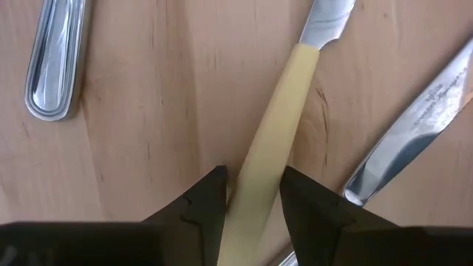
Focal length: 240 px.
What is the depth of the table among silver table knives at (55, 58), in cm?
8.9
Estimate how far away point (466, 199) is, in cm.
10.1
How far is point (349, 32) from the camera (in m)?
0.086
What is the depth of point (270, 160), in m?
0.091
